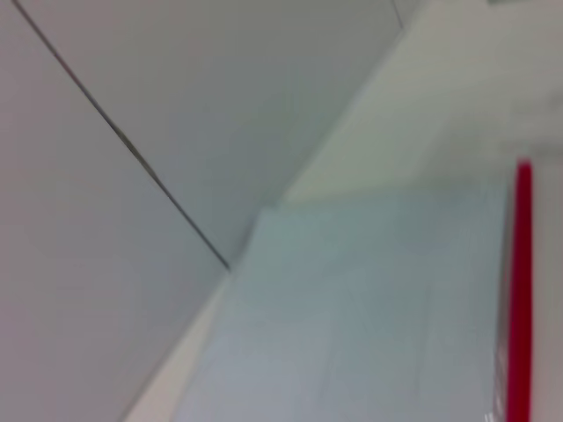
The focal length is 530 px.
Determine the distance from the spot at pixel <179, 340> to the spot at pixel <285, 364>. Give it in millimeters. Leave out the unit.
109
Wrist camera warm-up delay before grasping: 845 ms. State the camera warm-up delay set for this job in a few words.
845 ms
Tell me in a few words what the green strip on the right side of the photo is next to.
The strip is red, not green; it's beside the pale flat object.
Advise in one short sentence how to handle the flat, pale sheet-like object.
Grip it gently near an edge and keep it level to avoid bending it.
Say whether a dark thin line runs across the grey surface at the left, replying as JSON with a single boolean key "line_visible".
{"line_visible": true}
Is the spot @ <521, 291> further back in the scene than the spot at pixel <179, 340>? Write 1 for yes and 0 for no.
0
Could you tell me how far apart the spot @ <521, 291> and the spot @ <369, 308> really are? Give it in millimeters. Leave out the unit.
96
